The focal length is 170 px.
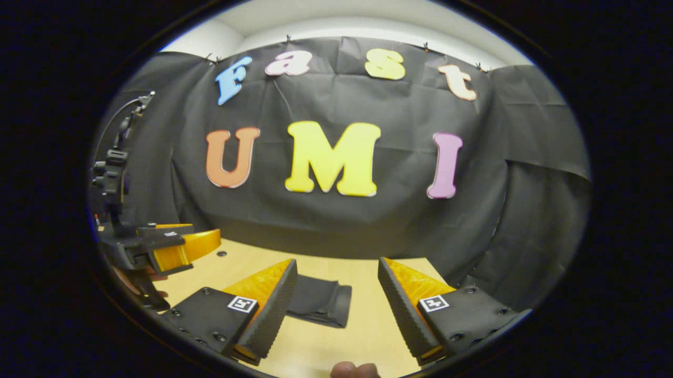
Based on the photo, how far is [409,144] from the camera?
0.587m

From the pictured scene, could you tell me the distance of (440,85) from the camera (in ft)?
1.745

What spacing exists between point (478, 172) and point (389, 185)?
45.0 cm

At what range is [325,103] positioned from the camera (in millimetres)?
595

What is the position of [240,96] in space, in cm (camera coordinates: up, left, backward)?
(55.0, 49.0, -61.0)

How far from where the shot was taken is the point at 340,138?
24.10 inches

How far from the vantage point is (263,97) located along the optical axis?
0.607m

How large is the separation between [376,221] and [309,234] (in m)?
0.287

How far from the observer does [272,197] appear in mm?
666

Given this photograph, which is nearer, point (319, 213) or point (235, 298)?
point (235, 298)

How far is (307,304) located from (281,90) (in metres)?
0.941

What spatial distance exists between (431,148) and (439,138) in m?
0.062

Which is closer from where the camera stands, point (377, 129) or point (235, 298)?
point (235, 298)

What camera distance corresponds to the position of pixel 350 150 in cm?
61.4

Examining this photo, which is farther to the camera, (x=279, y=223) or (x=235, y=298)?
(x=279, y=223)

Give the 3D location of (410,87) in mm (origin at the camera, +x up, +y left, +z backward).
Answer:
(534, -325, -557)

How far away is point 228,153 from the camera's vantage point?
2.127 feet

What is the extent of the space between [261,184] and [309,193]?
0.708 feet

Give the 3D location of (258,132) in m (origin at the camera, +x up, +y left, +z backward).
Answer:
(0.298, 0.342, -0.630)

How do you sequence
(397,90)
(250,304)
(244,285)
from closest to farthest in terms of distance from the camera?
(250,304)
(244,285)
(397,90)

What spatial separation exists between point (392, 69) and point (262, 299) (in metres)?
0.910

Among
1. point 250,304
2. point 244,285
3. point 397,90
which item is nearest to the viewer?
point 250,304

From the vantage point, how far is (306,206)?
0.660 m
